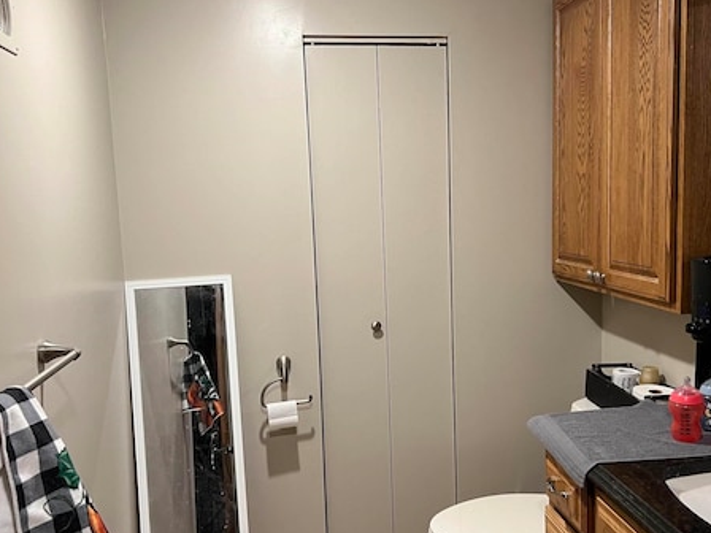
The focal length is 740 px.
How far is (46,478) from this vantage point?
1.33m

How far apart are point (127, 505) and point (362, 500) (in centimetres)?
86

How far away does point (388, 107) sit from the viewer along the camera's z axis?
2.74m

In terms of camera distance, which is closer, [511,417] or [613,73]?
[613,73]

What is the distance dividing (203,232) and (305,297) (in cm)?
43

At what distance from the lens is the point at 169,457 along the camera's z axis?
267 centimetres

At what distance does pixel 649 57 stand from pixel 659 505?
1228 mm

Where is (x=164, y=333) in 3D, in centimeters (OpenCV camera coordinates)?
(-68, 24, 270)

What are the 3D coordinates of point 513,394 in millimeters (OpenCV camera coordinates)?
(625, 506, 2891)

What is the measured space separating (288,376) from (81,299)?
889 mm

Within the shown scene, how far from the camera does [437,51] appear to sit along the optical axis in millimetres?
2744

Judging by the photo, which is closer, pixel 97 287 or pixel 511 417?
pixel 97 287

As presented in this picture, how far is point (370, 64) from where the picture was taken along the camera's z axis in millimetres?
2723

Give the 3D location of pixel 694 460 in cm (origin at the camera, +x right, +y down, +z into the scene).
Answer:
(76, 44, 161)

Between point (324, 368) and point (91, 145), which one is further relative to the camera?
point (324, 368)

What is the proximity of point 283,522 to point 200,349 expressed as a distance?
738 millimetres

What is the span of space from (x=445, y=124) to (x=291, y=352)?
1020 millimetres

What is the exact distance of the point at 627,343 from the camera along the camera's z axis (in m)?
2.68

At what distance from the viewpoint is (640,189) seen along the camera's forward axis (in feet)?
6.85

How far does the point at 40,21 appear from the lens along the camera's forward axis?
1.90 meters

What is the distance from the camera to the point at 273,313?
2.75 m
